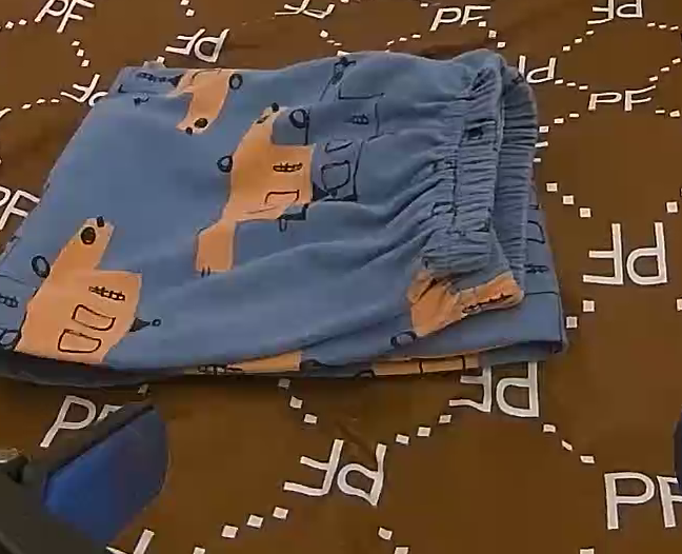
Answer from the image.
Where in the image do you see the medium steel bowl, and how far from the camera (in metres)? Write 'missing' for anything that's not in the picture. missing
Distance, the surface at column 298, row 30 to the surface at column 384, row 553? About 0.334 metres
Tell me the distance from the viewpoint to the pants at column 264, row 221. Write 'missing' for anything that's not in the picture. About 0.306 metres
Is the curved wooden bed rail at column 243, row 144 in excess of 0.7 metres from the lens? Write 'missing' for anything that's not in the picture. missing
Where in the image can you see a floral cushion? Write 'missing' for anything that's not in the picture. missing
